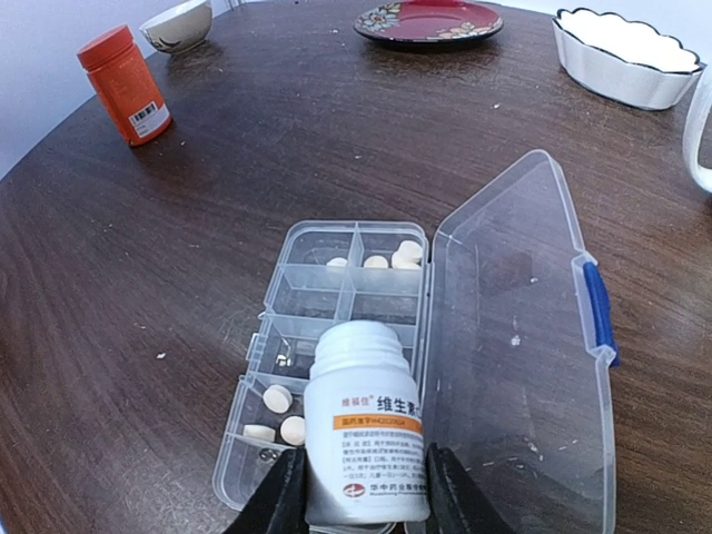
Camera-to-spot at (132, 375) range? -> Its depth is about 6.3 in.
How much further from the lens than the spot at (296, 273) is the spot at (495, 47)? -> It's 6.0 in farther away.
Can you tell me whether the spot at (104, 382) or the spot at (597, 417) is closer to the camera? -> I'd say the spot at (597, 417).
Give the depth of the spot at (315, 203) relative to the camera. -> Approximately 8.3 in.
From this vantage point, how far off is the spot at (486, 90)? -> It's roughly 10.3 in from the lens.
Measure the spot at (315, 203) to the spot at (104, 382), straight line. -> Estimated: 6.1 in.
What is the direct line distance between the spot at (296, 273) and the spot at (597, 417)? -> About 5.0 in.
